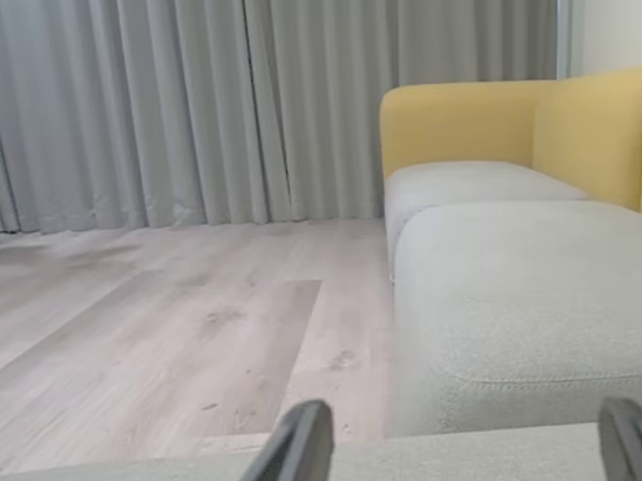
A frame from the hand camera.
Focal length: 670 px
The estimated depth of point column 476, row 125 from the camera is 9.3ft.
From where the picture was taken, point column 211, row 65 is about 12.3ft away.
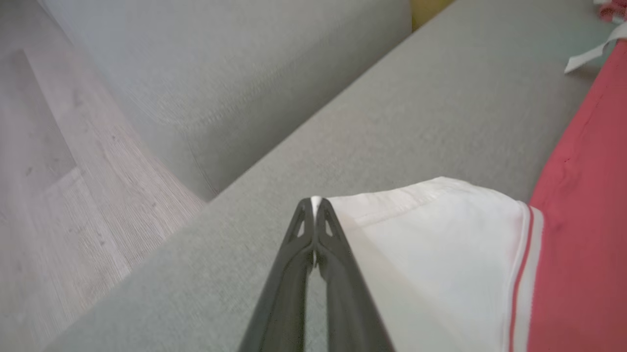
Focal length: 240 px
The estimated depth of the pale wooden floor at column 59, row 170 from the camera is 2.5ft.
From where the picture was taken, point column 214, row 329 is about 0.6ft away.
